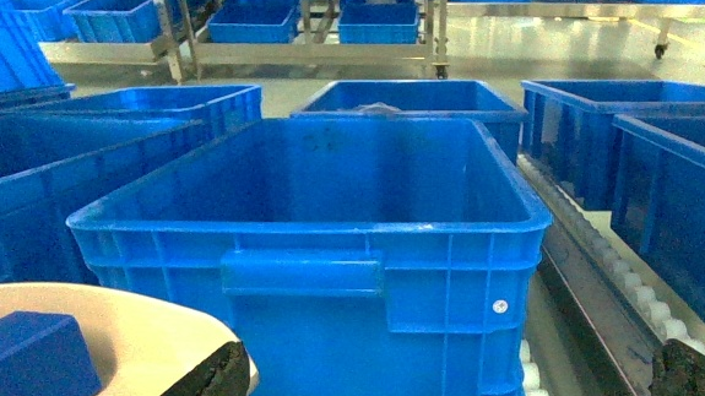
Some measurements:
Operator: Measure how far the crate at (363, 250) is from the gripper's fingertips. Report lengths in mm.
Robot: 216 mm
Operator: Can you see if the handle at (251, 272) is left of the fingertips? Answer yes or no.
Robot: yes
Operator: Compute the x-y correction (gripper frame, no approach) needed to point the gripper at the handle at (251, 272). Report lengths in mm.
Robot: left: 106 mm, then down: 98 mm
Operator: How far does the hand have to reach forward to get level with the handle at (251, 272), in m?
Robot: 0.183 m
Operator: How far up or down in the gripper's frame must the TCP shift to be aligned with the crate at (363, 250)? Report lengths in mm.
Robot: down: 88 mm
